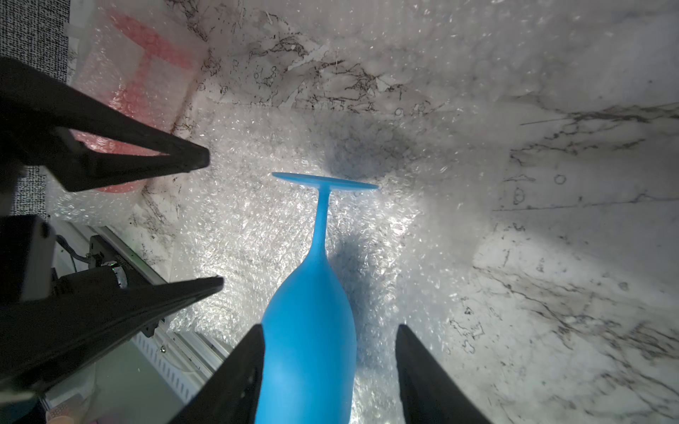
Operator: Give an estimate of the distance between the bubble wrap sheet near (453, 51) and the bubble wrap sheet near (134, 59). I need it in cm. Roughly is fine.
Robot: Approx. 28 cm
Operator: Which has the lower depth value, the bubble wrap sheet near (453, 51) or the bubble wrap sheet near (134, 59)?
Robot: The bubble wrap sheet near (453, 51)
